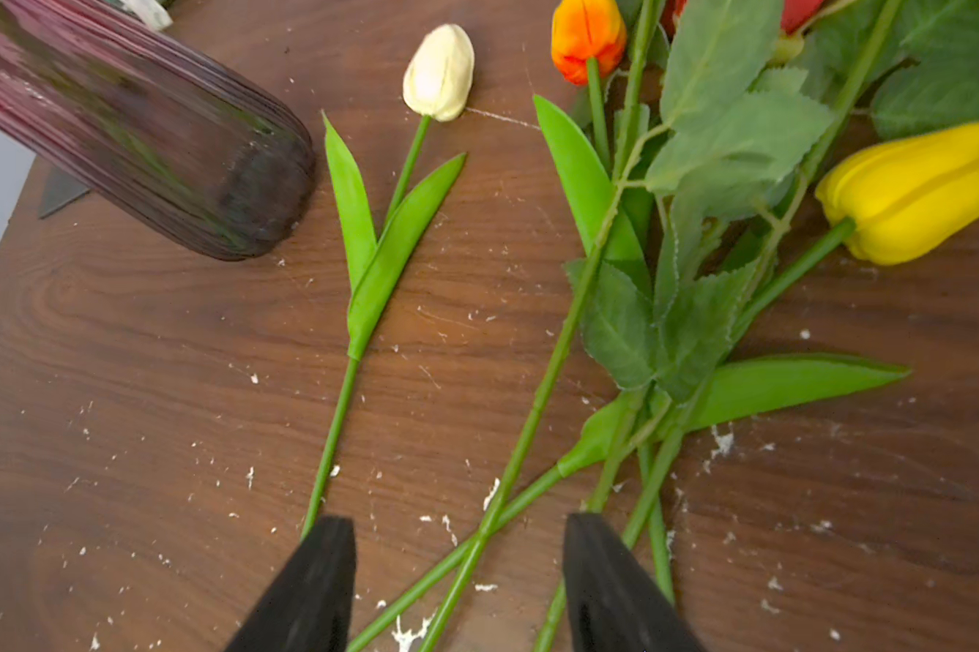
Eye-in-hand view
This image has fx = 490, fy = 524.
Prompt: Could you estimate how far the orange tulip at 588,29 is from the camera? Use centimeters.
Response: 21.2 centimeters.

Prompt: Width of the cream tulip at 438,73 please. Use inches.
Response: 1.4 inches.

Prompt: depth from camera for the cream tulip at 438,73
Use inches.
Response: 10.1 inches.

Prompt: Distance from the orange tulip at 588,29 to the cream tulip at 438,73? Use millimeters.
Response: 78 millimeters.

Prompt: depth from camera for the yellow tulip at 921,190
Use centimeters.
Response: 14.2 centimeters.

